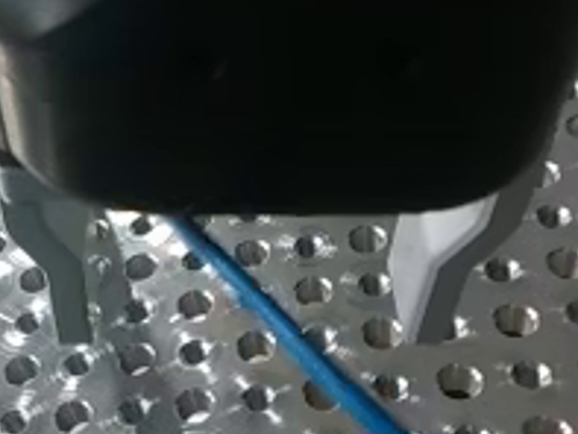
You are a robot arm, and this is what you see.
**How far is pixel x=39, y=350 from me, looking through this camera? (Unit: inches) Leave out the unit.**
8.3

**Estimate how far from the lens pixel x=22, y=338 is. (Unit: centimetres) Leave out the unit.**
21.3

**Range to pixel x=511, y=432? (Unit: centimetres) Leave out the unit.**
18.3

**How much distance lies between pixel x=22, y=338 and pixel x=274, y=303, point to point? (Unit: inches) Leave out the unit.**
2.5

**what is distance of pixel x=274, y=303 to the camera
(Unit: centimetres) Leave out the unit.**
21.1

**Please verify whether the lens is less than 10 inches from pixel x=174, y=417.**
yes

